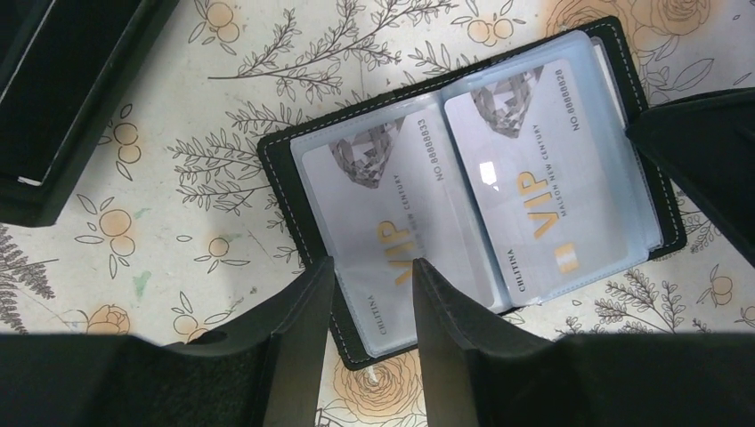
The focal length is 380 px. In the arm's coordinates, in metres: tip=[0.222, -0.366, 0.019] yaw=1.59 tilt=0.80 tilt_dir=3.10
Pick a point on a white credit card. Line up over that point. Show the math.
White credit card: pixel (376, 164)
Spot straight below the gripper: (373, 264)
Gap right in the image ≈ 0.001 m
Gap up in the image ≈ 0.040 m
Image right, in the arm's axes = (cos(yaw), sin(yaw)) = (cos(1.59), sin(1.59)) = (-0.019, 1.000)
Image up, in the arm's axes = (-sin(yaw), cos(yaw)) = (-1.000, -0.019)
Move = gap right × image right + gap up × image up = 0.001 × (-0.019, 1.000) + 0.040 × (-1.000, -0.019) = (-0.040, 0.000) m
Goal = tip + move = (0.222, -0.366) + (-0.040, 0.000) = (0.182, -0.366) m
Distance to move = √((-0.040)² + 0.000²) = 0.040 m
Lined up already (within 0.02 m)? 0.040 ≥ 0.02, so no
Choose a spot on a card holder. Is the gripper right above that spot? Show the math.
Card holder: pixel (604, 30)
Spot straight below the gripper: (373, 264)
Gap right in the image ≈ 0.096 m
Gap up in the image ≈ 0.096 m
Image right, in the arm's axes = (cos(yaw), sin(yaw)) = (cos(1.59), sin(1.59)) = (-0.019, 1.000)
Image up, in the arm's axes = (-sin(yaw), cos(yaw)) = (-1.000, -0.019)
Move = gap right × image right + gap up × image up = 0.096 × (-0.019, 1.000) + 0.096 × (-1.000, -0.019) = (-0.098, 0.094) m
Goal = tip + move = (0.222, -0.366) + (-0.098, 0.094) = (0.124, -0.272) m
Distance to move = √((-0.098)² + 0.094²) = 0.136 m
Lined up (within 0.02 m)? 0.136 ≥ 0.02, so no
